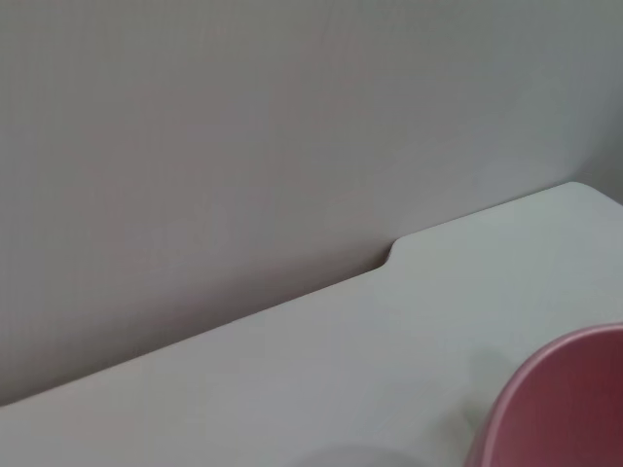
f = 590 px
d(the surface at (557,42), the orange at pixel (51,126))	no orange in this image
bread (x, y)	bread not found
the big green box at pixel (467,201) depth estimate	not in this picture
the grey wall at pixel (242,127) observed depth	33.7 cm
